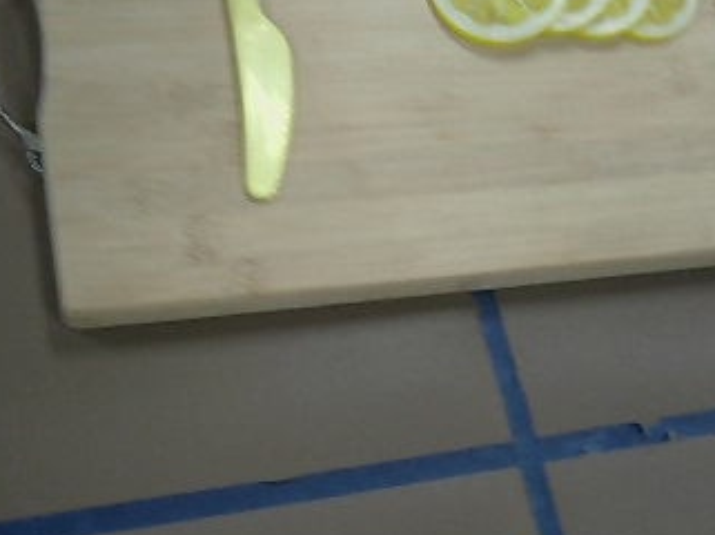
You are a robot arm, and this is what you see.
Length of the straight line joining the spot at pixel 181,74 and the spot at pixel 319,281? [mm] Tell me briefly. My estimate is 101 millimetres.
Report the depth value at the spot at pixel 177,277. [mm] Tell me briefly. Close to 380 millimetres.
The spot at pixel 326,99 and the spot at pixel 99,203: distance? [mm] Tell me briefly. Straight line: 101 millimetres.
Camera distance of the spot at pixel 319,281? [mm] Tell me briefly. 391 millimetres or so.
